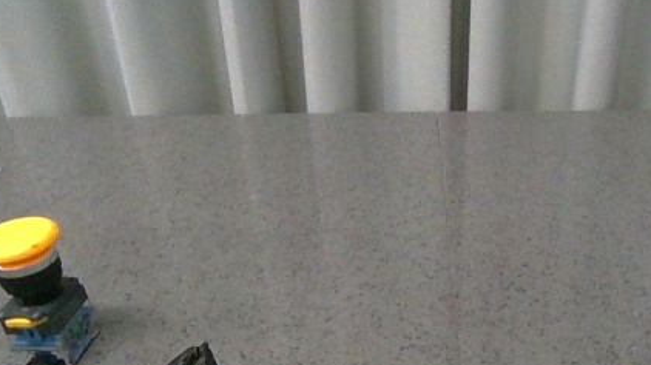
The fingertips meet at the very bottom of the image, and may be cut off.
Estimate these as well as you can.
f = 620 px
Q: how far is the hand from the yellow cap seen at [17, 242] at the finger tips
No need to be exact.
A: 0.27 m
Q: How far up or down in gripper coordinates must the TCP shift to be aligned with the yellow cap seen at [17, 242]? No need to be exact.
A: down by 0.09 m
